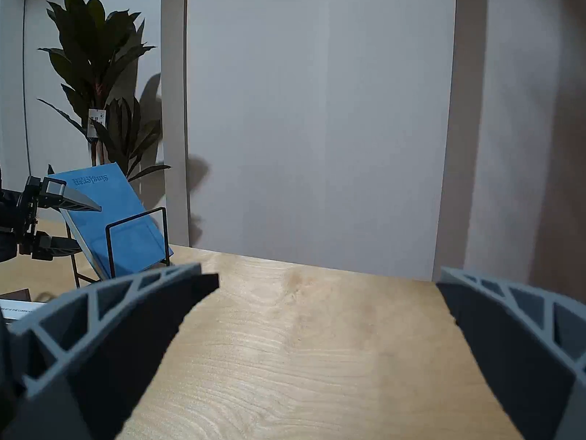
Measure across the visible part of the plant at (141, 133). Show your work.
Real size ≈ 27.6 cm
Edges: (106, 151), (161, 124)
Size in pixels = √((161 − 106)² + (151 − 124)²) = 61 px
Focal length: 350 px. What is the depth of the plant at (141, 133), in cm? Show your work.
Distance = focal length × real size / size in pixels = 350 × 27.6 / 61 = 158.4 cm
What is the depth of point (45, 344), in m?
0.063
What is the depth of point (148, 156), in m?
1.709
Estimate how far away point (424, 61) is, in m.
1.348
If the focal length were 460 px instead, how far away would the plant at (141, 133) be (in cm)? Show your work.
Distance = focal length × real size / size in pixels = 460 × 27.6 / 61 = 208.1 cm
